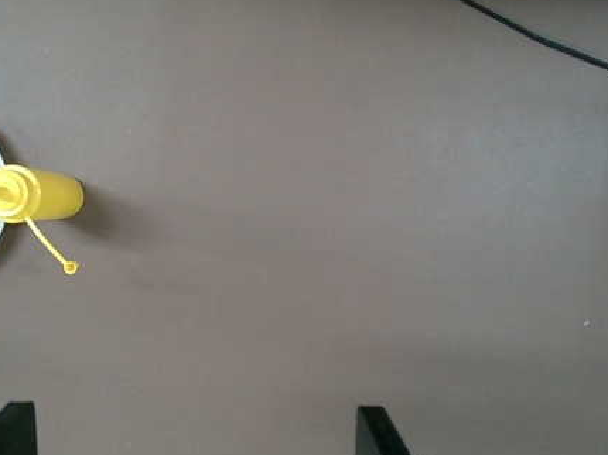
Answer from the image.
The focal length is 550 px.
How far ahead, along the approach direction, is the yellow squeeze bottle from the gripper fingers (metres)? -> approximately 0.27 m
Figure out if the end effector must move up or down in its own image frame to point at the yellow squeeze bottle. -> up
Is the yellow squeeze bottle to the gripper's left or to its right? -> left
